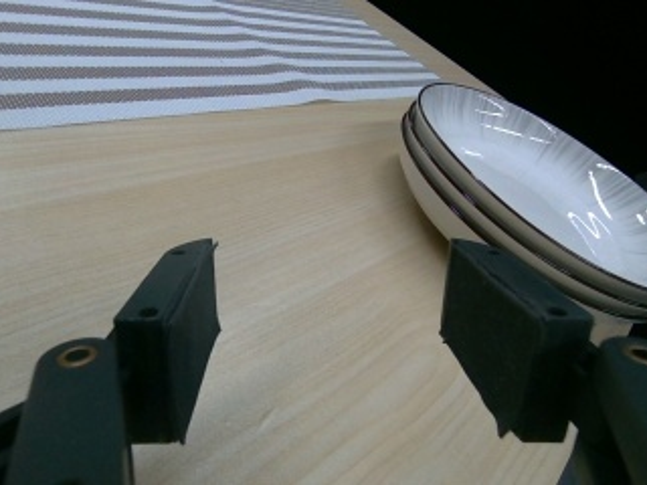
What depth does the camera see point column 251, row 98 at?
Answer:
~11.0 in
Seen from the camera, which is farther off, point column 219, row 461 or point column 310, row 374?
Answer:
point column 310, row 374
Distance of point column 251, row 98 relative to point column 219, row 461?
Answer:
~8.6 in
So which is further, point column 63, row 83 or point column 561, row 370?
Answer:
point column 63, row 83
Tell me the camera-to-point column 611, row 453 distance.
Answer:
~2.5 in
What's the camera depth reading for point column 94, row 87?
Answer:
~8.6 in
